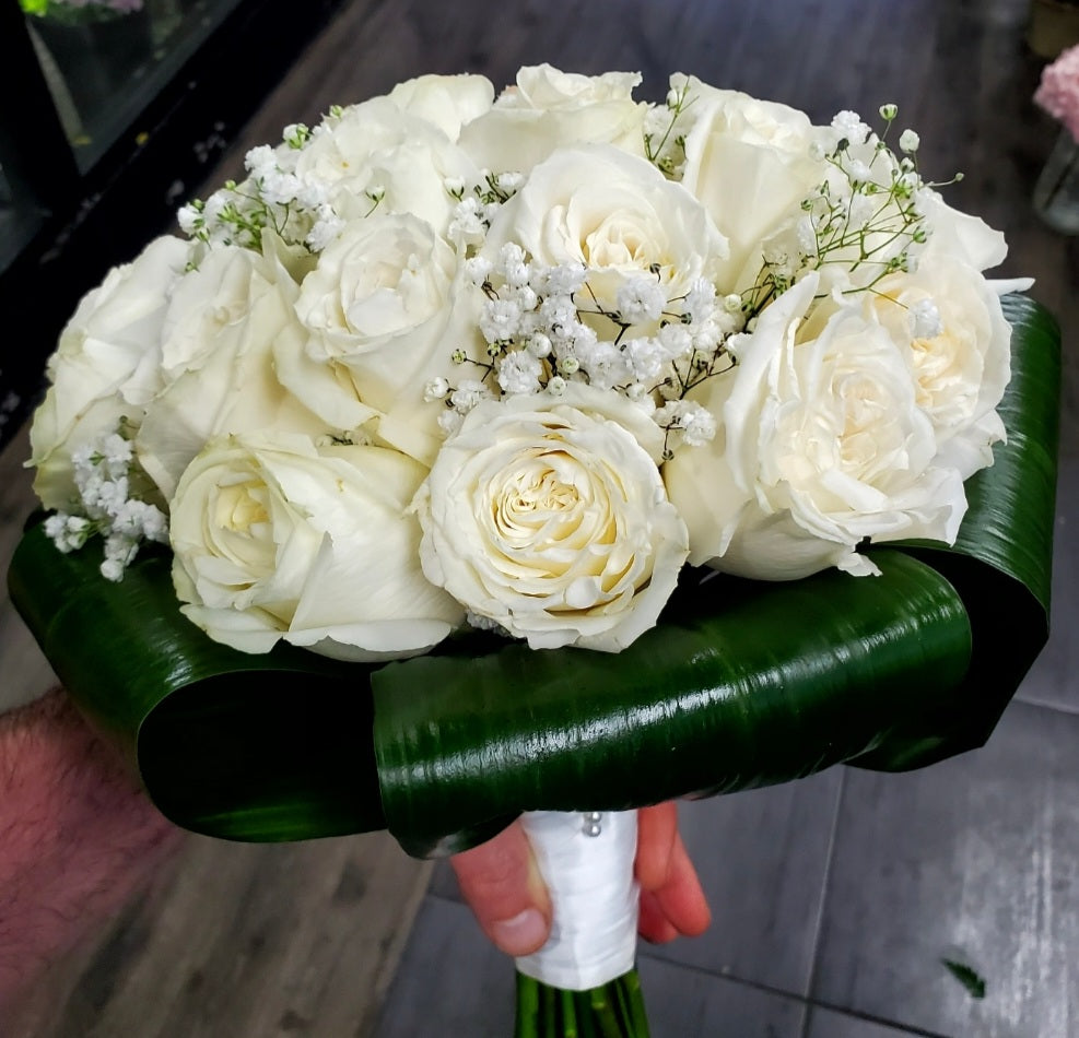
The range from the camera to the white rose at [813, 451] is forty-one centimetres.
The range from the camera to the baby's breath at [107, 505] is forty-three centimetres.
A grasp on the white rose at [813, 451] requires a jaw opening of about eight centimetres.
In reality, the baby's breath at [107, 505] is four centimetres wide.
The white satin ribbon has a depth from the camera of fifty-seven centimetres.
